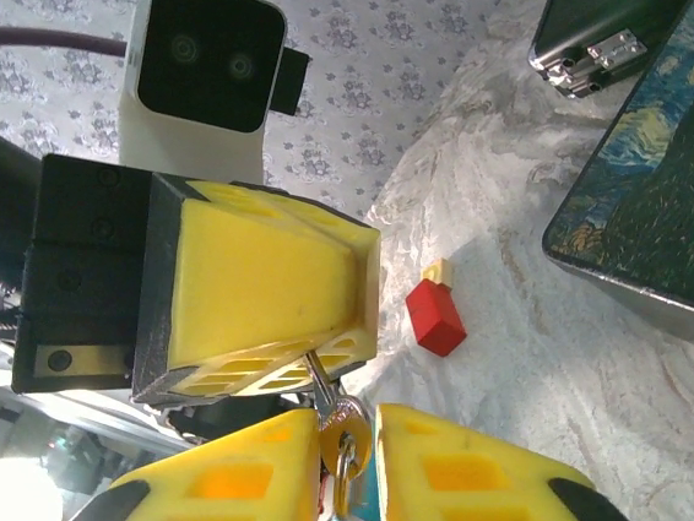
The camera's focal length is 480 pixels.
**Distance from camera: which is greater, the brass padlock seen at (345, 429) or the point at (548, 300)?**
point at (548, 300)

**Compare the depth of the point at (693, 91) and the point at (514, 112). Which is farther?**
point at (514, 112)

**I want to know how far the point at (476, 212) is from the camera. Measure in cm. Just the number.**
45.8

